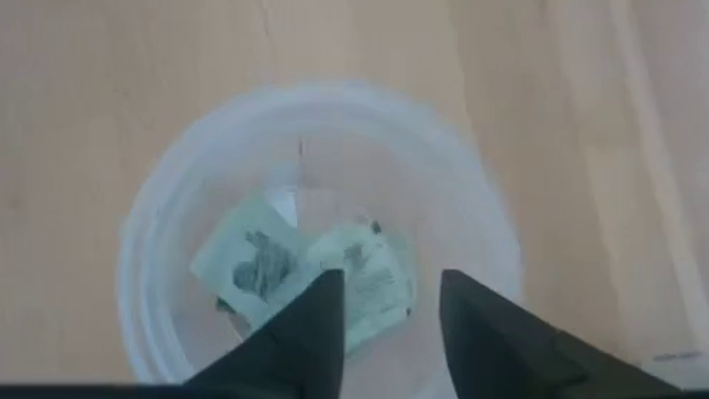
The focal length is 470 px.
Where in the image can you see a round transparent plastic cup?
(131, 271)

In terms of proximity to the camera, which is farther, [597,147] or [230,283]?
[597,147]

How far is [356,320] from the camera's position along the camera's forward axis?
0.152 meters

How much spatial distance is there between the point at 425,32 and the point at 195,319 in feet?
0.486

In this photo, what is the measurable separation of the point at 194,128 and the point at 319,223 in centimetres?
6.1

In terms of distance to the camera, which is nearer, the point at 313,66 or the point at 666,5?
the point at 313,66

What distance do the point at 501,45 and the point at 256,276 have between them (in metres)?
0.146

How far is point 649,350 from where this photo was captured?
0.195m

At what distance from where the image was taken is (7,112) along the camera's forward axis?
158mm

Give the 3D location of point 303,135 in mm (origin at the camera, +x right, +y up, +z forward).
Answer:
(-16, 19, 143)

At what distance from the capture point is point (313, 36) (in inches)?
7.51

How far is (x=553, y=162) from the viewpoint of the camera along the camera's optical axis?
0.668 ft

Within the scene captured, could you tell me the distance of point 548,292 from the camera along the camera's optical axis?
0.190 meters

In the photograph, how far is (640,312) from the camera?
0.198 m

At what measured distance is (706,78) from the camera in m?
0.234

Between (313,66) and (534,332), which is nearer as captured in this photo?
(534,332)

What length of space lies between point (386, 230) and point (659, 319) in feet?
0.426

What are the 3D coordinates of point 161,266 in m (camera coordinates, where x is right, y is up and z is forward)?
(-0.049, -0.017, 0.115)
